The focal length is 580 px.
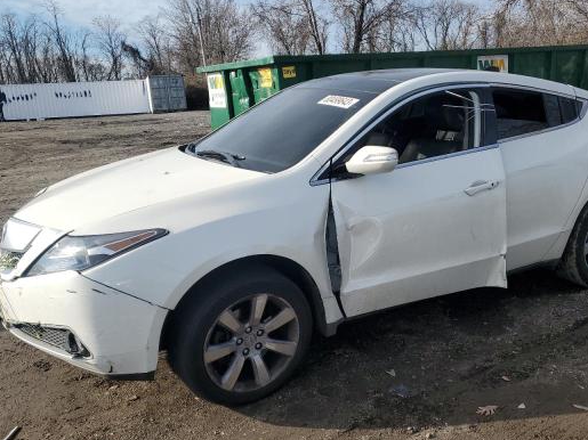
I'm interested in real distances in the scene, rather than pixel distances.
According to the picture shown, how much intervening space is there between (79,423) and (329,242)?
1647mm

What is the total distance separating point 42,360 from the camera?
3.84 metres

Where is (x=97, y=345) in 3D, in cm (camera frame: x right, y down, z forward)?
(-93, 60, 279)

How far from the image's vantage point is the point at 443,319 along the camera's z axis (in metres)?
4.12

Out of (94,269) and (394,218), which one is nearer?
(94,269)

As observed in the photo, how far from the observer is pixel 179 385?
344 centimetres

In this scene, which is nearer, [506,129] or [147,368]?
[147,368]

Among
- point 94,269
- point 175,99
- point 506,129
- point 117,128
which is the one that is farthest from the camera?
point 175,99

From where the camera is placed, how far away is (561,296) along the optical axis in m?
4.39

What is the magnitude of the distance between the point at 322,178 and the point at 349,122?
0.44 m

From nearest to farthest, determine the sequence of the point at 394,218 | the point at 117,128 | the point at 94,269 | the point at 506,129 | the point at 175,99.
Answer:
the point at 94,269, the point at 394,218, the point at 506,129, the point at 117,128, the point at 175,99

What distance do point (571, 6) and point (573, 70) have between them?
6748 mm

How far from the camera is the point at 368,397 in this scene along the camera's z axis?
10.5 feet

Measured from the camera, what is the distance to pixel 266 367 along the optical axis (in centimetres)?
320

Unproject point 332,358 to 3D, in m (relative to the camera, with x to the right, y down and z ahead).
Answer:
(0.25, 0.87, 3.65)

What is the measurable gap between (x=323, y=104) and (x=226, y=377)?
5.95 feet

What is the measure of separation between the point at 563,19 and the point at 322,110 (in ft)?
49.8

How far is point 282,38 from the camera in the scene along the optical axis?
36.1m

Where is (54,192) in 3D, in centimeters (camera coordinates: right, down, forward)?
(-145, -17, 362)

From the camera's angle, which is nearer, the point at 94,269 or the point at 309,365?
the point at 94,269

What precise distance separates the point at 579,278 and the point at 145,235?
3281mm

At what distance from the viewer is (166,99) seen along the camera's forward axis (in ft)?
141

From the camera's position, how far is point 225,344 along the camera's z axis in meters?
3.02
